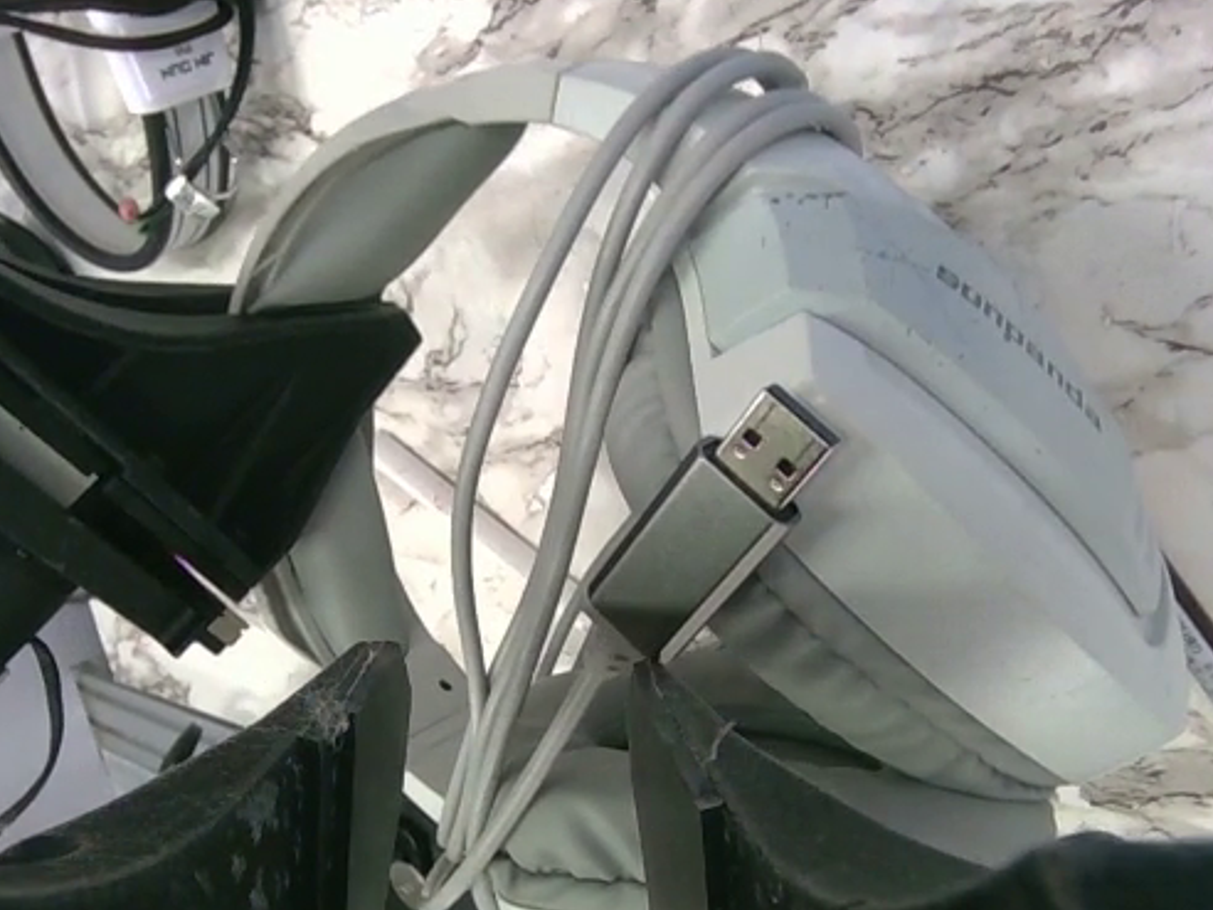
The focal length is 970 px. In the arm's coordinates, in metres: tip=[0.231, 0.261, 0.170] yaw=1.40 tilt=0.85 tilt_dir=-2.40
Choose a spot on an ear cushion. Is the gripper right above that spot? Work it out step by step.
Ear cushion: pixel (787, 627)
Spot straight below the gripper: (912, 465)
Gap right in the picture ≈ 0.028 m (as if seen from straight overhead; perspective puts the point's pixel left of the landing spot)
Gap up in the picture ≈ 0.006 m (as if seen from straight overhead; perspective puts the point's pixel below the landing spot)
Picture right, in the arm's axes = (cos(yaw), sin(yaw)) = (cos(1.40), sin(1.40)) = (0.170, 0.985)
Picture up, in the arm's axes = (-sin(yaw), cos(yaw)) = (-0.985, 0.170)
Move = gap right · picture right + gap up · picture up = 0.028 · (0.170, 0.985) + 0.006 · (-0.985, 0.170) = (-0.001, 0.029) m
Goal = tip + move = (0.231, 0.261) + (-0.001, 0.029) = (0.230, 0.290) m
Distance to move = √((-0.001)² + 0.029²) = 0.029 m
Lined up (within 0.02 m)? 0.029 ≥ 0.02, so no
